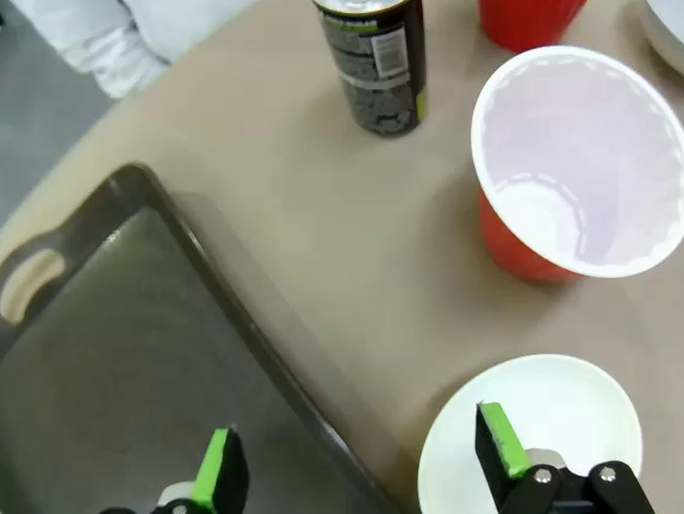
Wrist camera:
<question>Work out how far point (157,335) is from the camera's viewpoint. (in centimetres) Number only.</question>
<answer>23.2</answer>
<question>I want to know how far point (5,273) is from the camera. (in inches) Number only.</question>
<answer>9.8</answer>
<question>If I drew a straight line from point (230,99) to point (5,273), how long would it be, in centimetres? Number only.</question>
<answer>21.0</answer>
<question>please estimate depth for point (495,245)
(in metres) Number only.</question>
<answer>0.211</answer>
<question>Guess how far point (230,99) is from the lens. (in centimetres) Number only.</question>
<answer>27.5</answer>
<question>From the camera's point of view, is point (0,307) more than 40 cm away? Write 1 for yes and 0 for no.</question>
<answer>0</answer>
